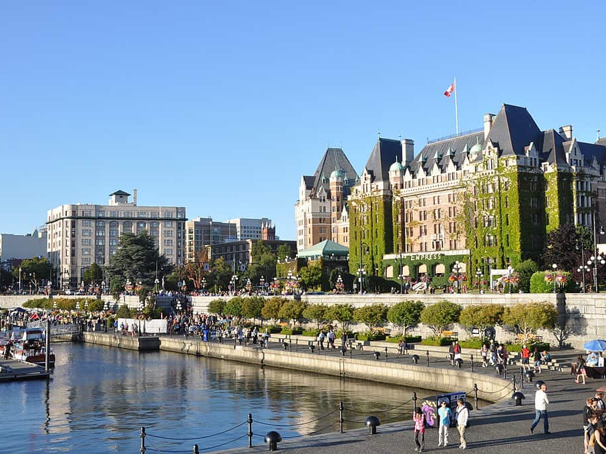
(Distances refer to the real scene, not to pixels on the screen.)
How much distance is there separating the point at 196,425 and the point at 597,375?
24.5 metres

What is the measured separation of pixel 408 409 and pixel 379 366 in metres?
11.2

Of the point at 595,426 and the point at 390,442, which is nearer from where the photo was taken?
the point at 595,426

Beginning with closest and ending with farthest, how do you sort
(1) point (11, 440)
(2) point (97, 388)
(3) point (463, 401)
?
(3) point (463, 401) → (1) point (11, 440) → (2) point (97, 388)

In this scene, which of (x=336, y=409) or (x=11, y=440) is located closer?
(x=11, y=440)

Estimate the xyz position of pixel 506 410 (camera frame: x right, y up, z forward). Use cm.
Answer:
(983, -891, 3397)

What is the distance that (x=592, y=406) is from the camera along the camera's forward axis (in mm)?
25746

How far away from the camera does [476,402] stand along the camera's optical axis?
36.4 m

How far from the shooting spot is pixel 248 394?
52.6 meters

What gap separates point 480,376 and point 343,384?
13596mm

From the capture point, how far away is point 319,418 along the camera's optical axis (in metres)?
41.9

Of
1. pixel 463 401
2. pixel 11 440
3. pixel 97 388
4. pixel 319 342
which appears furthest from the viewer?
pixel 319 342

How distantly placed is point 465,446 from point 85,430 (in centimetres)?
2329

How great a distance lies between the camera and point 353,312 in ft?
245

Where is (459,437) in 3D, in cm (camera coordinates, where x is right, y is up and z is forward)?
(642, -866, 2883)

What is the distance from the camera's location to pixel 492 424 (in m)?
30.9

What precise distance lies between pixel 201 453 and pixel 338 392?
19.3 m

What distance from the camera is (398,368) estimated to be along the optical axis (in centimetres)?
5289

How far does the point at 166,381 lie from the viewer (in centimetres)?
6104

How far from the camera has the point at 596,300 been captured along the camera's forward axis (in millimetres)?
54827

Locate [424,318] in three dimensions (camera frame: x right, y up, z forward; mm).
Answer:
(11105, -8331, 64119)

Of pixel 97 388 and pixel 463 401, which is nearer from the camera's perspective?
pixel 463 401

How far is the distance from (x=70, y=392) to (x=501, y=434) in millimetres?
37798
